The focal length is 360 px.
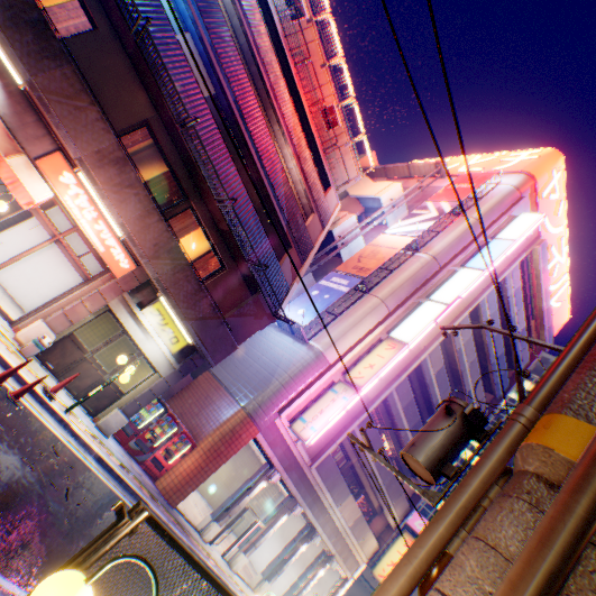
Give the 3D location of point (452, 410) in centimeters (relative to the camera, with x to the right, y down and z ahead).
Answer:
(300, 216, 724)

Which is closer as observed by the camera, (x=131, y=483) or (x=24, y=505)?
(x=24, y=505)

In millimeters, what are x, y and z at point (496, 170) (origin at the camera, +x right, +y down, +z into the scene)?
(14686, -9565, 26906)

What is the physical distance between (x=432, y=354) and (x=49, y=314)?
65.5ft

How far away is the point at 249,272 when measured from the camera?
13617 mm

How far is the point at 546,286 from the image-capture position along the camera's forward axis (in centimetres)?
2861

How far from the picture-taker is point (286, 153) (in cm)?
1826

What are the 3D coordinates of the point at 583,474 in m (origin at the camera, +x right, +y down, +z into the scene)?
(1.66, 1.02, 2.22)

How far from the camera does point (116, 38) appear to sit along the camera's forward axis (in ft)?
33.6

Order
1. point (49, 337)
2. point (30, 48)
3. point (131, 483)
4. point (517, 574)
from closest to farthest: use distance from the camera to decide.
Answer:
point (517, 574), point (30, 48), point (49, 337), point (131, 483)

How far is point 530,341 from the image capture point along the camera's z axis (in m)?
8.44

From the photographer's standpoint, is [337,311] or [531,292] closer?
[337,311]

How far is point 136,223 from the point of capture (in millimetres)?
10611

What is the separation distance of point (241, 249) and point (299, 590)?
2001 cm

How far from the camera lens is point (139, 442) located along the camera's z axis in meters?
13.9

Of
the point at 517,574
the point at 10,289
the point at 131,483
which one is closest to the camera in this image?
the point at 517,574

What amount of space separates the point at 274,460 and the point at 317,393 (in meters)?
3.70

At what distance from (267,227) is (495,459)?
1462cm

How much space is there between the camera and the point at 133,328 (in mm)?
12159

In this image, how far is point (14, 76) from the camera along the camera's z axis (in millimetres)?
9003

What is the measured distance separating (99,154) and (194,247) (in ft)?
16.0

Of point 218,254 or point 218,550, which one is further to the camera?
point 218,550

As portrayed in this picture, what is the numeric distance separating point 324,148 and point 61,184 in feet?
52.8
